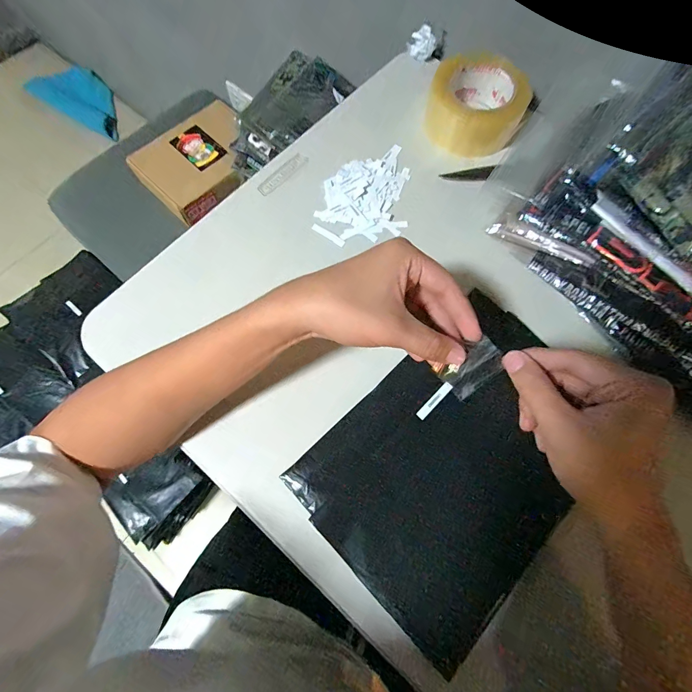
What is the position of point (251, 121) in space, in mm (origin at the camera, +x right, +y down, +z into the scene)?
(-179, -423, 669)

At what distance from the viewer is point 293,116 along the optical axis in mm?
660

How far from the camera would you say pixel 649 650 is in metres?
0.253

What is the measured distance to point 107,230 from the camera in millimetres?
1004

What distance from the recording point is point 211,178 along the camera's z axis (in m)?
0.787

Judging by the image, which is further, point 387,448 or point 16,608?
point 387,448

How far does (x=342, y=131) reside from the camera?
0.456 m

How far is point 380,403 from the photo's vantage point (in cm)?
33.8

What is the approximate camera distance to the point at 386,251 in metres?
0.250

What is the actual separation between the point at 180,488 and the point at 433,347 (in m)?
0.848

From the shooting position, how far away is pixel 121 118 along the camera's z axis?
164.4 centimetres

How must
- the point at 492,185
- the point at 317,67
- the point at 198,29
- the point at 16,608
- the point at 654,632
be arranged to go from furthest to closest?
the point at 198,29
the point at 317,67
the point at 492,185
the point at 654,632
the point at 16,608

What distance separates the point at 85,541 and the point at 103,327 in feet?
0.686

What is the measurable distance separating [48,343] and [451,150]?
1016 mm

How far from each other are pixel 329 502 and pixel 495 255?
32.6 centimetres

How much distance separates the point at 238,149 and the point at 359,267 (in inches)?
24.20

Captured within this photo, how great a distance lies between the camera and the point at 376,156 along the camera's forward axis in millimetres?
445

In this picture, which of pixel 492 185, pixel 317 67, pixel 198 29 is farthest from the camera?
pixel 198 29

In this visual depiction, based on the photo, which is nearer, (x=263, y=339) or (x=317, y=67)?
(x=263, y=339)

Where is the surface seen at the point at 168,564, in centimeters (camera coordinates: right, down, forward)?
(-47.4, 58.1, 94.5)

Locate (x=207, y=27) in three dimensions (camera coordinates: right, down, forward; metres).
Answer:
(-0.585, -1.343, 1.497)

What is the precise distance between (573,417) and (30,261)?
67.91 inches

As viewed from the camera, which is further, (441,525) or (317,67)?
(317,67)
